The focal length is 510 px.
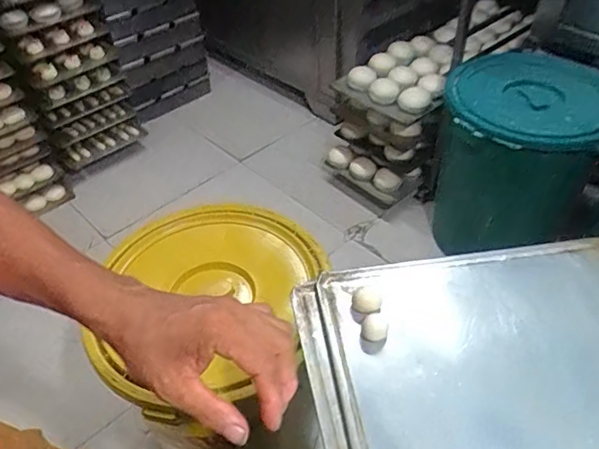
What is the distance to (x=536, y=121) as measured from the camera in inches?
49.66

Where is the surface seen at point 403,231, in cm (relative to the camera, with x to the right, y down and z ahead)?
(33.2, 2.1, 163.3)

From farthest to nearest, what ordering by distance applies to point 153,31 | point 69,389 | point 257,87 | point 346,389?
point 257,87
point 153,31
point 69,389
point 346,389

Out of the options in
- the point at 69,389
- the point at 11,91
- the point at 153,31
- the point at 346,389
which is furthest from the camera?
the point at 153,31

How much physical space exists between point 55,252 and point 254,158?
161.9 centimetres

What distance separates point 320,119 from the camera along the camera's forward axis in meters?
1.922

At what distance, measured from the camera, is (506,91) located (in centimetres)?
123.7

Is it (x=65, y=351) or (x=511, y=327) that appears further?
(x=65, y=351)

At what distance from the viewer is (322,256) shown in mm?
952

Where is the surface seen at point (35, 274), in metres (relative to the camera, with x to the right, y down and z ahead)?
(-0.188, 0.036, 0.364)

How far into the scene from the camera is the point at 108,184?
1.854 metres

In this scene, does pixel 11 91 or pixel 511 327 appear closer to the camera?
pixel 511 327

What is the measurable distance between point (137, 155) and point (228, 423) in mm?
1720

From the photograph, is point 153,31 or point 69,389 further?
point 153,31

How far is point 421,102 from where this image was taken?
1.464m

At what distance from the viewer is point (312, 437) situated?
113.8 centimetres

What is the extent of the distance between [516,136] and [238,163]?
1.040 meters

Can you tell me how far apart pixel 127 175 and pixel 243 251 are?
3.388ft

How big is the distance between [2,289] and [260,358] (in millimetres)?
197

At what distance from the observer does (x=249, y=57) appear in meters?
2.074

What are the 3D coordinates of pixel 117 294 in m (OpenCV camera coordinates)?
(-0.131, 0.050, 0.367)

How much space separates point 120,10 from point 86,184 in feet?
1.982

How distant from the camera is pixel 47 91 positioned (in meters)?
1.626
